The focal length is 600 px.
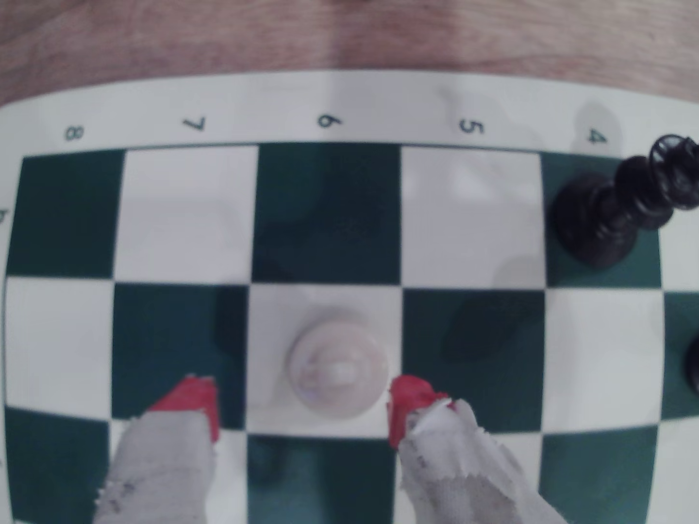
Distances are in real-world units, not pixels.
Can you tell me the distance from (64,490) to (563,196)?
0.159 metres

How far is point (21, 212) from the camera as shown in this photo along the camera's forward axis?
0.503 feet

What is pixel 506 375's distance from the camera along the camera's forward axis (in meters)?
0.144

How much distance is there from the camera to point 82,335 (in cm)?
14.7

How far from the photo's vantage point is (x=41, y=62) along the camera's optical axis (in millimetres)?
162

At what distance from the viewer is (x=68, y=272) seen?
150mm

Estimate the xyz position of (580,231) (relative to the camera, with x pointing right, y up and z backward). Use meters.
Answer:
(0.059, 0.008, -0.142)

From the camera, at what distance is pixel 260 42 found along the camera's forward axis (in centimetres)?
16.1

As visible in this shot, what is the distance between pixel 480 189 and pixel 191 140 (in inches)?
3.07

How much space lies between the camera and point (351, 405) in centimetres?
13.9

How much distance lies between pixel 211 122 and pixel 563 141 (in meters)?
0.097

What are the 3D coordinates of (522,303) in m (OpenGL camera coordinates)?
(0.044, -0.010, -0.147)

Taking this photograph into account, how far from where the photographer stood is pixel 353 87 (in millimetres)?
158

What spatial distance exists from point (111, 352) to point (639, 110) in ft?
0.547

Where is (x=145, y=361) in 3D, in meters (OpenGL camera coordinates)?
(-0.053, -0.026, -0.146)

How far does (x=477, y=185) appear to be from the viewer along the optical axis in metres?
0.152

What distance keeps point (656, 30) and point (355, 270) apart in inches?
5.19

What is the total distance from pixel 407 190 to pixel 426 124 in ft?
0.064
